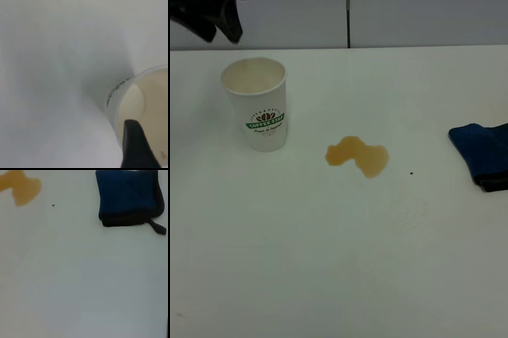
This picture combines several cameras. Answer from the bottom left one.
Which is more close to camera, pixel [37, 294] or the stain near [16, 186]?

Pixel [37, 294]

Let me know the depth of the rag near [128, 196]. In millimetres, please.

About 576 mm

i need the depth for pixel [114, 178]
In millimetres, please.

About 601 mm

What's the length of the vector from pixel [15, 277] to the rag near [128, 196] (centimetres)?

About 22.4 cm

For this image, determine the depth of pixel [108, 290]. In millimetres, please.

About 508 mm

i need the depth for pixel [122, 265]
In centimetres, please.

About 52.6 cm

